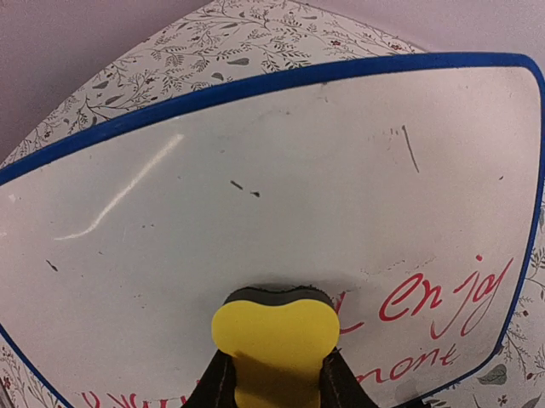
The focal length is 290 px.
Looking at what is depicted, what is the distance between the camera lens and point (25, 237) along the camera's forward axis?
0.084m

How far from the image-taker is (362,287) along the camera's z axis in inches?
4.24

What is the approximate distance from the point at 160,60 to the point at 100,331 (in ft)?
1.335

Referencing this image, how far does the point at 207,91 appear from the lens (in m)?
0.078

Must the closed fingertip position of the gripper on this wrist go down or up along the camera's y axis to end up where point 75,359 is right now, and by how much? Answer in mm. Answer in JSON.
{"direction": "down", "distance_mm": 26}

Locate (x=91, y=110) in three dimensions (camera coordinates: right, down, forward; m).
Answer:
(-0.265, -0.135, 0.350)

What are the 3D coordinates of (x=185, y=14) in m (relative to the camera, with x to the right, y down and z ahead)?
(-0.185, -0.391, 0.498)

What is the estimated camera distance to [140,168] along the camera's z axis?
0.082 meters

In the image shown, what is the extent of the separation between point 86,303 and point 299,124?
0.349 feet

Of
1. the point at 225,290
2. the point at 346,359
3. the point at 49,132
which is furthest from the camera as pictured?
the point at 49,132

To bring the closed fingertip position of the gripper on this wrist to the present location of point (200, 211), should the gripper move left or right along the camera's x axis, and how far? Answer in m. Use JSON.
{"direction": "left", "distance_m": 0.024}

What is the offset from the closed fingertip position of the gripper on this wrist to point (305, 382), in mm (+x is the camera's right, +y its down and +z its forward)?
(9, 5, -13)

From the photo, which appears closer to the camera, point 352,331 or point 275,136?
point 275,136

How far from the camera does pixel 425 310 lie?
0.119m

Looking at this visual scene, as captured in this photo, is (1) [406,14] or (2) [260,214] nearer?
(2) [260,214]

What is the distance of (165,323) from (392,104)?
0.378ft

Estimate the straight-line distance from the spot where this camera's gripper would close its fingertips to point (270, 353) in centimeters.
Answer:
1.5

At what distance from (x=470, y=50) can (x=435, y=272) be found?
0.402 meters

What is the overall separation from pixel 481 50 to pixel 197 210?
45.6 cm

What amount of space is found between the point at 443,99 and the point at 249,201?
0.076 meters

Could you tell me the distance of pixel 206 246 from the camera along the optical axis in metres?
0.094

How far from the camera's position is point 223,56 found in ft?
1.223

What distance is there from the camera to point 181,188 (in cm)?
8.6

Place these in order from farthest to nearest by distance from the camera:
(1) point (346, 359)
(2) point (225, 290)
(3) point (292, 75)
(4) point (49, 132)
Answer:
(4) point (49, 132)
(1) point (346, 359)
(2) point (225, 290)
(3) point (292, 75)

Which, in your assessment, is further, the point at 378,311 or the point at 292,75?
the point at 378,311

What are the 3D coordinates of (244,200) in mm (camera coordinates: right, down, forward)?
(-9, -1, 90)

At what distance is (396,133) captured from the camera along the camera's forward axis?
0.288 ft
